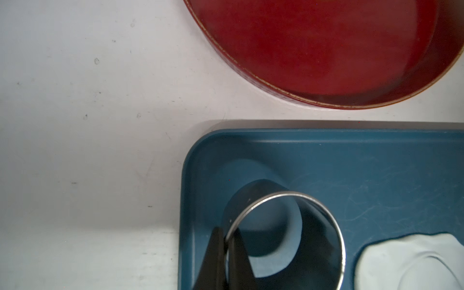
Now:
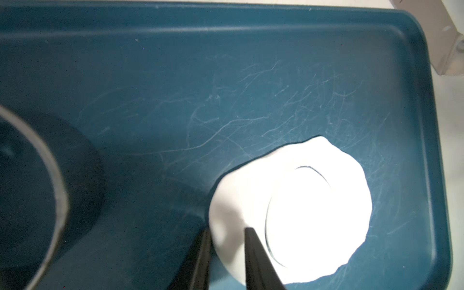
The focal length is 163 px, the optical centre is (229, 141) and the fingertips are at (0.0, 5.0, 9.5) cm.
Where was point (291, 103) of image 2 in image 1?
[422, 200]
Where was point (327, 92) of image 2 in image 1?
[455, 196]
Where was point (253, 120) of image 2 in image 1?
[390, 208]
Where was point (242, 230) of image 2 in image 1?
out of view
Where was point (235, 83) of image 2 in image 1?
[379, 179]
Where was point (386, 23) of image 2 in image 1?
out of view
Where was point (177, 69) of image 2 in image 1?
[342, 165]
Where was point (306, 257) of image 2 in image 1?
out of view
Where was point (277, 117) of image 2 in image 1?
[409, 209]
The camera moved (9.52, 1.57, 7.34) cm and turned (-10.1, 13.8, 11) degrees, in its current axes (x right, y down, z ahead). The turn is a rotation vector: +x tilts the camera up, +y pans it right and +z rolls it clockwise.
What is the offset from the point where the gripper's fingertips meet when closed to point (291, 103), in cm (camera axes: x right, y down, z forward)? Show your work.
In image 1: (422, 200)
Lens distortion: small
Corrected for the turn = (422, 200) rotated by (10.1, -13.8, -11) degrees = (348, 135)
Parallax in x = 348 - 291 = 57 px
Pixels from centre = 348 - 229 = 119 px
Depth = (focal length * move right - pixels from centre * move ahead) / parallax = (163 * 9.52 - 119 * 7.34) / 57 = (1551.76 - 873.46) / 57 = 678.3 / 57 = 11.9 cm
Right of the camera ~ 4.5 cm
Down from the camera ~ -2.6 cm
From the fingertips = (right, down, depth) - fingertips = (4.5, -2.6, 11.9) - (0.0, 5.0, 9.5) = (4.5, -7.6, 2.4) cm
Would the fingertips close on that exact spot? no
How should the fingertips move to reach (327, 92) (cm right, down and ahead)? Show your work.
In image 1: (455, 196)
Lens distortion: small
Corrected for the turn = (455, 196) rotated by (10.1, -13.8, -11) degrees = (367, 127)
Parallax in x = 367 - 327 = 40 px
Pixels from centre = 367 - 229 = 138 px
Depth = (focal length * move right - pixels from centre * move ahead) / parallax = (163 * 9.52 - 138 * 7.34) / 40 = (1551.76 - 1012.92) / 40 = 538.84 / 40 = 13.5 cm
Right of the camera ~ 8.2 cm
Down from the camera ~ -3.8 cm
From the fingertips = (right, down, depth) - fingertips = (8.2, -3.8, 13.5) - (0.0, 5.0, 9.5) = (8.2, -8.8, 4.0) cm
Would the fingertips close on that exact spot? no
